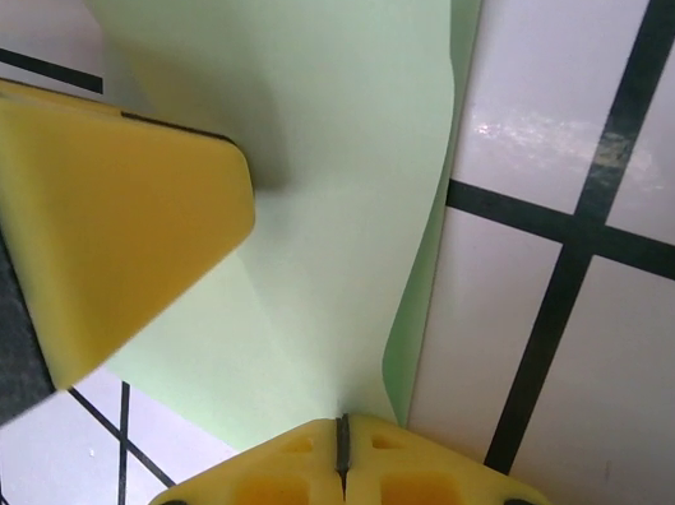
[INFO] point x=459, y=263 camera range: 3.0 inches
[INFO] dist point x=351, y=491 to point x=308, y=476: 0.3 inches
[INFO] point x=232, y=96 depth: 3.8 inches
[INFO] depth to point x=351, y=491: 2.6 inches
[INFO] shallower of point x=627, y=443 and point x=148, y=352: point x=627, y=443
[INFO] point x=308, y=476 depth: 2.7 inches
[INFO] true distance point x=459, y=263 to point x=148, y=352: 3.7 inches
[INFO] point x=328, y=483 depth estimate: 2.6 inches
